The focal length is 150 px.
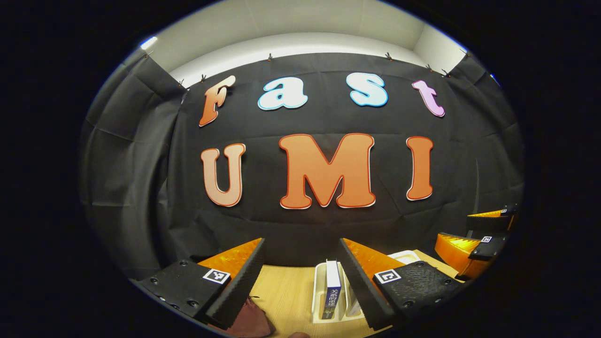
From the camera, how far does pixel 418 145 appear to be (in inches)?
18.01

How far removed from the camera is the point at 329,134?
1.780 feet

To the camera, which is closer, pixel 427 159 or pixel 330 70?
pixel 427 159

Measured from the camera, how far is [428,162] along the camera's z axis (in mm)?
433

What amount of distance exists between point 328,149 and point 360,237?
1.447ft

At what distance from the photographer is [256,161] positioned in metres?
0.581

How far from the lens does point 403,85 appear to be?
0.491m

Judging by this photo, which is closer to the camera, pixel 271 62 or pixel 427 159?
pixel 427 159

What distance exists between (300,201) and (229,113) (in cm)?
56.2

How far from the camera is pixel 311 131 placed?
553 millimetres

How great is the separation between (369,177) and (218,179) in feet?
2.134

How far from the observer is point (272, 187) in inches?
22.62

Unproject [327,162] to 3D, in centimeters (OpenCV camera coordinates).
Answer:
(10.1, -3.9, 53.8)

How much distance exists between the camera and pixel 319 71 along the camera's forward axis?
1.845 ft

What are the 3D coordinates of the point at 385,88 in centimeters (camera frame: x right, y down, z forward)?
(40.1, -44.5, 51.5)

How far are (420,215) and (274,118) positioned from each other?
0.769m

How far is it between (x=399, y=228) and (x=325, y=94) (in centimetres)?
72.9

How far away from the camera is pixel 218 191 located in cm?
62.8

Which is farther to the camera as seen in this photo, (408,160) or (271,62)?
(271,62)

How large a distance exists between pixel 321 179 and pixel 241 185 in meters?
0.330

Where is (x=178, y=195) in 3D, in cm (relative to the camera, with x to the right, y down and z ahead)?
(-70.6, 16.1, 64.6)
